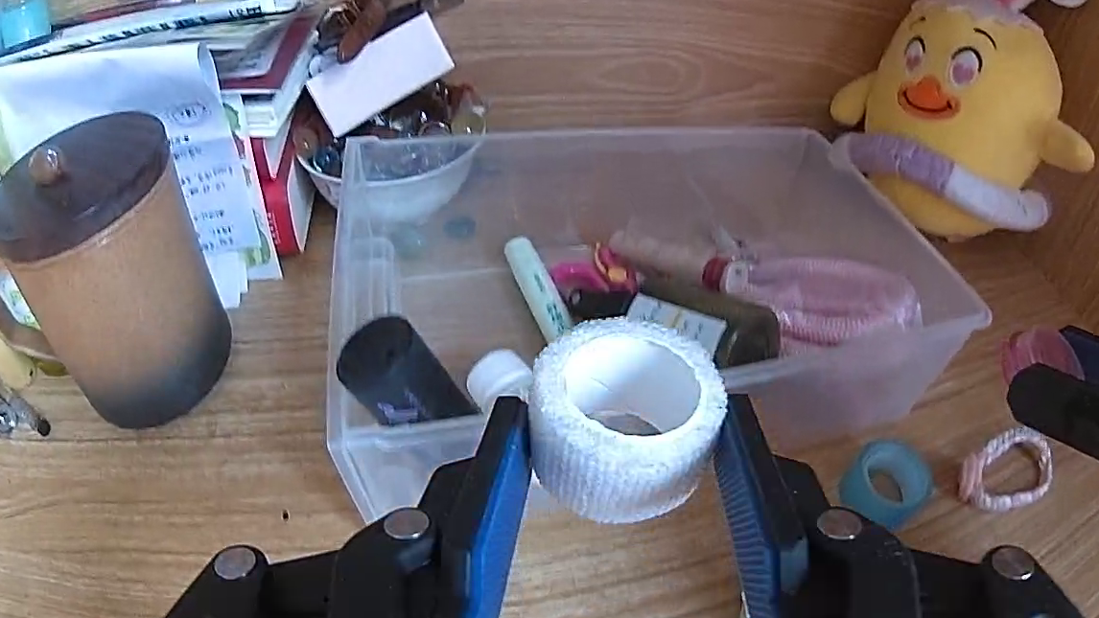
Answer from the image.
To decrease the gap between the brown mug and the white bandage roll by moving only the brown mug, do I sweep it right or left in the image?
a) right
b) left
=> a) right
Suppose a light puff of air blows the white bandage roll slightly toward the camera's left. Do the white bandage roll and the brown mug end up further apart or closer together?
a) further apart
b) closer together
=> b) closer together
Cutting away the image from the bottom up, is the brown mug gone before the white bandage roll?
a) yes
b) no
=> b) no
Turn the image a quarter turn anticlockwise: which of the brown mug or the white bandage roll is then nearer the left-hand edge?
a) the white bandage roll
b) the brown mug
=> b) the brown mug
